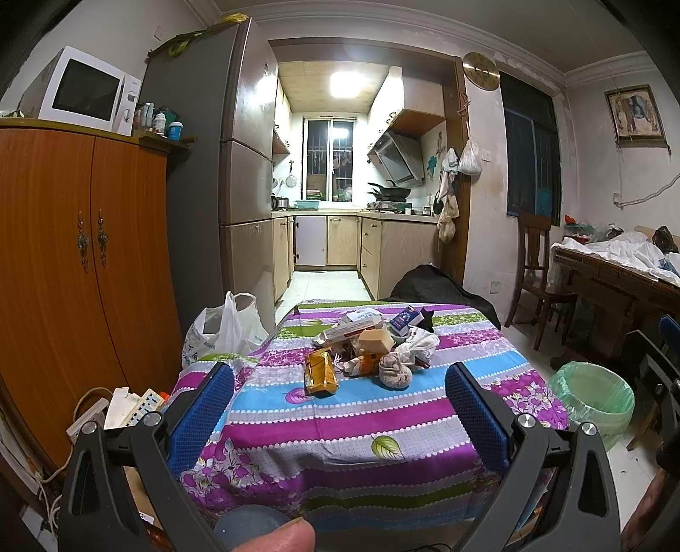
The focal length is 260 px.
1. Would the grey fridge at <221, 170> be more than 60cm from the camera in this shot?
yes
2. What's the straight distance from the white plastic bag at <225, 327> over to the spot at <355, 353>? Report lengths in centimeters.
49.9
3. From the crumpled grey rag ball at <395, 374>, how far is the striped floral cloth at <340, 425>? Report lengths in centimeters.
13.2
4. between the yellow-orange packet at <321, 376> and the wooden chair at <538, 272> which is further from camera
wooden chair
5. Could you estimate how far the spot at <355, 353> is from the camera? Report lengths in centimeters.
49.0
